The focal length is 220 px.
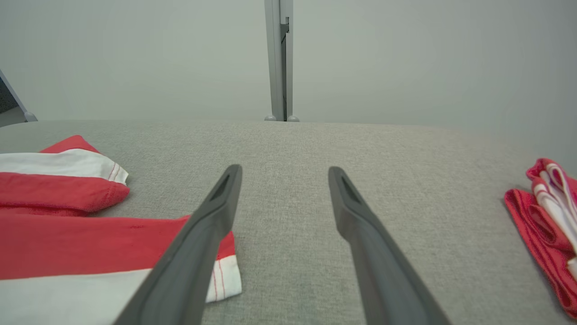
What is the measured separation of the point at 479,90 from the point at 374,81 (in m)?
0.272

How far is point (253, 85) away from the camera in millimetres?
644

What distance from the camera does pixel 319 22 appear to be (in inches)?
21.30

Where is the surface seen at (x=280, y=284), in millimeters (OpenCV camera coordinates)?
(-5, 87, 153)

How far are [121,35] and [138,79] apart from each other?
0.405ft

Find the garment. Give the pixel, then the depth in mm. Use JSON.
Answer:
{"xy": [68, 181], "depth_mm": 193}

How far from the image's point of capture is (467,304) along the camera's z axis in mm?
141

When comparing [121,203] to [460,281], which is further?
[121,203]

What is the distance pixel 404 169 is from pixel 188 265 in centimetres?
25.6

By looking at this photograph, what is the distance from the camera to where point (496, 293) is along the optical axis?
14.6cm

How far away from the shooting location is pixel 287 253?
0.171 m

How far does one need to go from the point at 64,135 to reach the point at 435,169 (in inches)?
22.34

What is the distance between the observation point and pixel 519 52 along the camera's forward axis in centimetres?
50.2

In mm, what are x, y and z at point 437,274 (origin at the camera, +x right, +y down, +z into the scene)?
(109, 84, 157)

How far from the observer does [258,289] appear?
151mm

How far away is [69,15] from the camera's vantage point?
1.915 ft

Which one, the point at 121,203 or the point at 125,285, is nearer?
the point at 125,285

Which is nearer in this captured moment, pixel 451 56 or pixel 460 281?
pixel 460 281
